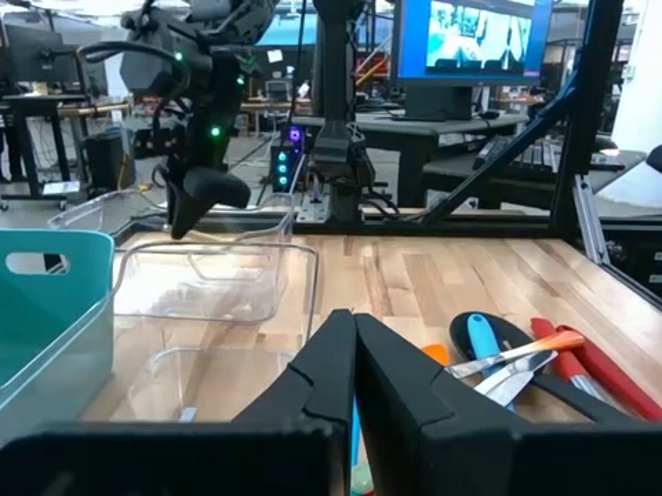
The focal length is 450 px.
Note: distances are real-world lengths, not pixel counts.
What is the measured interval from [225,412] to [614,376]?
325 millimetres

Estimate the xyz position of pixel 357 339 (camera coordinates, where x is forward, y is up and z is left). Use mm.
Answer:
(90, -18, -5)

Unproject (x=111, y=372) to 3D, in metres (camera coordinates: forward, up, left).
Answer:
(0.388, -0.112, 0.197)

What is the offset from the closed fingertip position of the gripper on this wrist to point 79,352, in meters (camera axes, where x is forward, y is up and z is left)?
(0.211, -0.057, 0.192)

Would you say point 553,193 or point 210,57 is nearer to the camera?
point 210,57

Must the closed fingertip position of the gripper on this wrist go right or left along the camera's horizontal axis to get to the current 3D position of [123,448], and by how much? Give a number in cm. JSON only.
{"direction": "left", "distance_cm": 2.1}

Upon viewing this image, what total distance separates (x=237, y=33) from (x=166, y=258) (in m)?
0.318

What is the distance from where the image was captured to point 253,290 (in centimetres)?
53.3

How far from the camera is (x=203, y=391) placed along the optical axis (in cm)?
37.4

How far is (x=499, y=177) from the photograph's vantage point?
0.858 meters

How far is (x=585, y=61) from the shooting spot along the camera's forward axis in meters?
0.679

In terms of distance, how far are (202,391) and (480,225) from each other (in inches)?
21.26

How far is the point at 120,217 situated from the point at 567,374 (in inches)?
23.33

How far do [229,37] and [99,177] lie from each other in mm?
3462

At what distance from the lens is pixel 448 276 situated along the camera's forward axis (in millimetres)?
596

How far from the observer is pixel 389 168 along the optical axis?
107.9 centimetres

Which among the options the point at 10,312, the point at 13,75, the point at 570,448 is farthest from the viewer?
the point at 13,75

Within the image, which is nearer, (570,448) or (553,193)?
(570,448)

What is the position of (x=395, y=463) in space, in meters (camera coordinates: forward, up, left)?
(0.071, -0.034, -0.010)

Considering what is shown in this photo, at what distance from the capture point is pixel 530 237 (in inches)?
28.63

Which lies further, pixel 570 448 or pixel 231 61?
pixel 231 61

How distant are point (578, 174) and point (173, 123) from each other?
2.075ft

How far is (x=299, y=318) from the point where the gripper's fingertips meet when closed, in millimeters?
387

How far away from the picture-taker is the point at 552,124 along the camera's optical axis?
0.731 metres

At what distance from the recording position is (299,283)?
1.840 ft

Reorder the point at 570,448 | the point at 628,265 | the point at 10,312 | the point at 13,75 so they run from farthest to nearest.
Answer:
the point at 13,75, the point at 628,265, the point at 10,312, the point at 570,448

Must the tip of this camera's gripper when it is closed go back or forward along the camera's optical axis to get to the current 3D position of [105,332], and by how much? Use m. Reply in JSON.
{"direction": "forward", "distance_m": 0.247}
